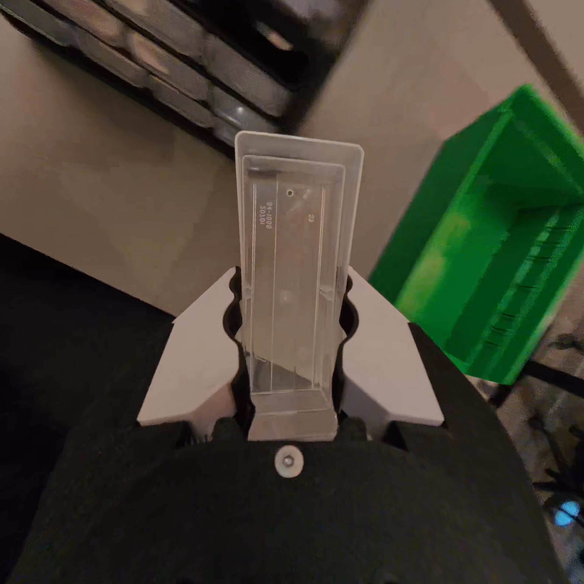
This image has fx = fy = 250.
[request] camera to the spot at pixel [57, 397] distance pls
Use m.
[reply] 0.288 m
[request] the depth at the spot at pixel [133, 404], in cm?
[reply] 6.3 cm
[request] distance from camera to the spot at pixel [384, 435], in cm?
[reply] 6.5 cm
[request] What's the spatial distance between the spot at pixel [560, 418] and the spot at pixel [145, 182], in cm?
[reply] 249.1 cm
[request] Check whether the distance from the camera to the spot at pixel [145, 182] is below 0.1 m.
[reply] No
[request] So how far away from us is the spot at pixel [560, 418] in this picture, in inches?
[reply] 62.3 in
